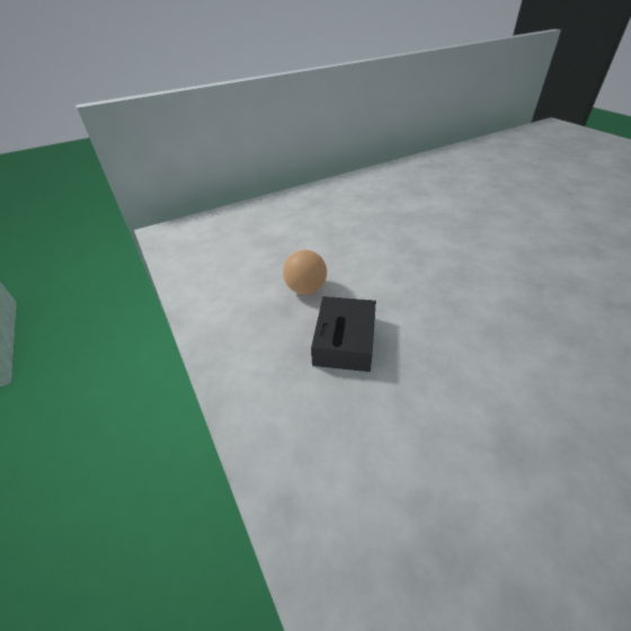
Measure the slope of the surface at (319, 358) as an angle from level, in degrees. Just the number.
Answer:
90
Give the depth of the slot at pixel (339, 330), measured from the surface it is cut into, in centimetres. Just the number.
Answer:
2.2
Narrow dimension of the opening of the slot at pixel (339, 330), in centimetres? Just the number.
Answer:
1.2
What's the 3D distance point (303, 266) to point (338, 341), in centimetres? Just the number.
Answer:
11.6
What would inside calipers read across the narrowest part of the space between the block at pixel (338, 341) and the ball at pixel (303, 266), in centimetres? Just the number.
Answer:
2.8
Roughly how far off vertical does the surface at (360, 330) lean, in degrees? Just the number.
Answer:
90
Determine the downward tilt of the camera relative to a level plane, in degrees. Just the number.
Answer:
43
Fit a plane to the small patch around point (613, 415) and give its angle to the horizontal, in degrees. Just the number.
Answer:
0
